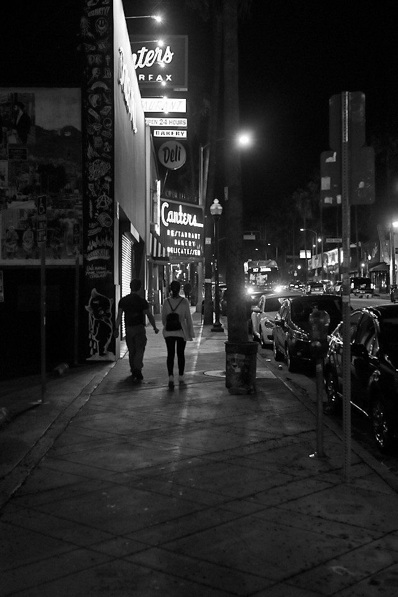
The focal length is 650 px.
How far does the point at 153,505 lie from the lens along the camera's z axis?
5.18 m

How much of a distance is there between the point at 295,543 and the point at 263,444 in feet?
9.06

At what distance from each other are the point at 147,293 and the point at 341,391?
22037 mm

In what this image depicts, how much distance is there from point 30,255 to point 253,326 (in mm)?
9895

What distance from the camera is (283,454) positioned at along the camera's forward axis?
6734mm

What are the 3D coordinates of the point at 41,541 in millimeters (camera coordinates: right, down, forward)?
(-1085, 1675, 4480)

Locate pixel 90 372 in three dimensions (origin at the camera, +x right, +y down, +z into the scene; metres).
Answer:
(-2.16, 1.46, 12.94)

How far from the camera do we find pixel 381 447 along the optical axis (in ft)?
23.2

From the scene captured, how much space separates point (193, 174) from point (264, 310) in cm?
2525

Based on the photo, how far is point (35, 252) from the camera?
14.4m

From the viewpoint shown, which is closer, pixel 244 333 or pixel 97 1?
pixel 244 333

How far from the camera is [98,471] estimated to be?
614cm

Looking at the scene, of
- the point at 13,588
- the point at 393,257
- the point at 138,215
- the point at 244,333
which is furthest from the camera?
the point at 393,257

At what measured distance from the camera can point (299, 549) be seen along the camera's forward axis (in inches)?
171

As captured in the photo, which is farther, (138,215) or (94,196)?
(138,215)

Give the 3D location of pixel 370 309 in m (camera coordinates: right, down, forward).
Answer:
(2.26, 0.14, 8.60)

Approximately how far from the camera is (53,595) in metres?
3.68

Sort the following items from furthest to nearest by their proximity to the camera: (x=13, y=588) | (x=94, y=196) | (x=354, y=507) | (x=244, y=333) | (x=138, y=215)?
(x=138, y=215), (x=94, y=196), (x=244, y=333), (x=354, y=507), (x=13, y=588)

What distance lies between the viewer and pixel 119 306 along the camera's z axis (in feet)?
39.4

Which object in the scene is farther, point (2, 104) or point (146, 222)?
point (146, 222)

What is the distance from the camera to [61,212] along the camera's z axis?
1425cm

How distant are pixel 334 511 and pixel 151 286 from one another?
29122mm

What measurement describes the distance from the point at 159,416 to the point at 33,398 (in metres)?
2.32
